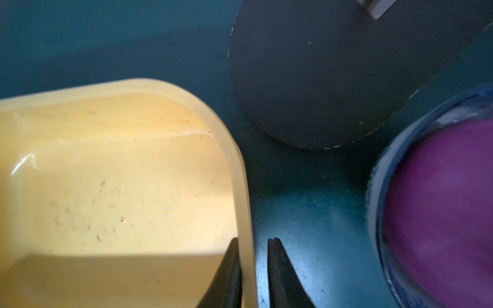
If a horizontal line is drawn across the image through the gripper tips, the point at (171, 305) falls below it.
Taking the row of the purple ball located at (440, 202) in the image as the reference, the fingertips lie below it.
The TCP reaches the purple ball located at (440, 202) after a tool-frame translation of 77 millimeters right, 38 millimeters up and 7 millimeters back.
